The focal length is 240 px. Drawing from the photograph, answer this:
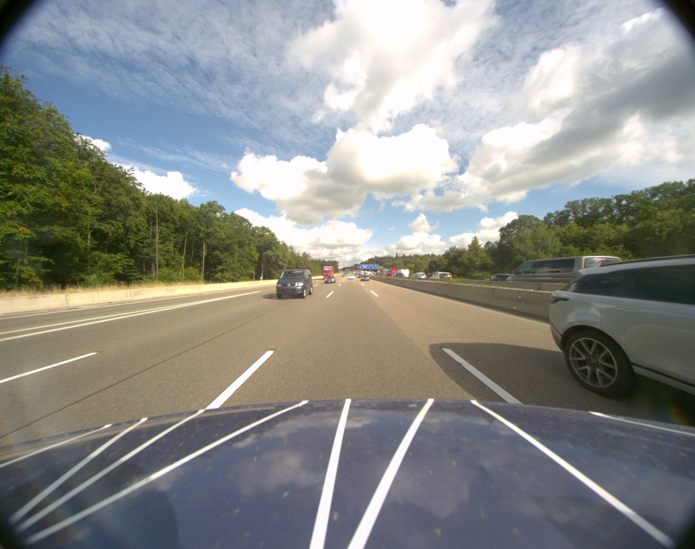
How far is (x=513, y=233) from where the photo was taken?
79312mm

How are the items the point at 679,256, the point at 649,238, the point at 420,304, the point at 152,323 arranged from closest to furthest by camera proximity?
the point at 152,323, the point at 420,304, the point at 679,256, the point at 649,238

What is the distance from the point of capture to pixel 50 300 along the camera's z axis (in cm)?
1263

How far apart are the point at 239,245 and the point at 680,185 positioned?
379ft

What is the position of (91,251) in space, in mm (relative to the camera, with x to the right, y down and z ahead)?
(-42136, -4143, 39984)

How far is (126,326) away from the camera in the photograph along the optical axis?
870cm

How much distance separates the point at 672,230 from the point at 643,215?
639 inches

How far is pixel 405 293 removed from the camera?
19812 mm

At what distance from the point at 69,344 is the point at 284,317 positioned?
5.87 metres

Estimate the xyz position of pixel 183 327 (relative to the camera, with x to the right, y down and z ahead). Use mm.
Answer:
(-5658, 1712, 8372)

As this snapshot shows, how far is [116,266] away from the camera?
46782mm

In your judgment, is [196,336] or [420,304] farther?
[420,304]

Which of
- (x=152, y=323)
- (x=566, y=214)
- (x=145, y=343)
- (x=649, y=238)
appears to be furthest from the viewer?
(x=566, y=214)

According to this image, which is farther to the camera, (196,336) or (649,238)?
(649,238)

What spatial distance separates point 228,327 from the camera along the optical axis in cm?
811

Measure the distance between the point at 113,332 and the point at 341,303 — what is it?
937 centimetres

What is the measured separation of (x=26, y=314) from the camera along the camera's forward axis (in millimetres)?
11553

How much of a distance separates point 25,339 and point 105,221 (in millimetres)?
47800

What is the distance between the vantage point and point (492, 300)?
508 centimetres

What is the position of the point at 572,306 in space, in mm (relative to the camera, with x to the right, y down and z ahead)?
(2981, 390, 3251)

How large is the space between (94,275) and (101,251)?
17929mm

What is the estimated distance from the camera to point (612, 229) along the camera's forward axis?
46.0 m

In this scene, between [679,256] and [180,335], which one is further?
[679,256]
